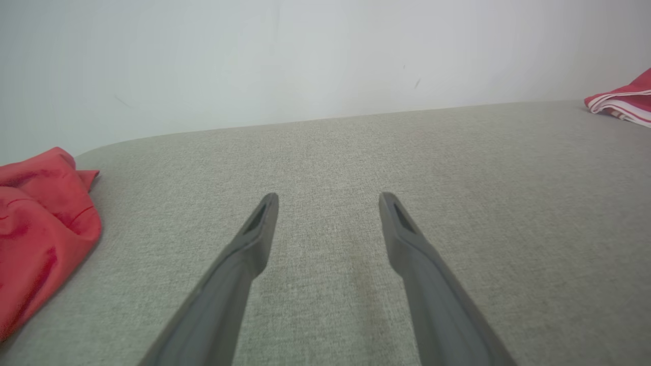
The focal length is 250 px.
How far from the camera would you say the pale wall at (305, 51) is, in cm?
The camera is 44.9 cm from the pale wall at (305, 51).
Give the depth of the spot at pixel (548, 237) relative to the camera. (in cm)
16.0 cm or so.
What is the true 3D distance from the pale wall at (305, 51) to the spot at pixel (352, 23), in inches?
3.9 in or so.
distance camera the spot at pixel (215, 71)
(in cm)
It's 44.7 cm away.
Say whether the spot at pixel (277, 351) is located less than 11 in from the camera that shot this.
Yes.
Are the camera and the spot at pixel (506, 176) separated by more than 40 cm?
No.
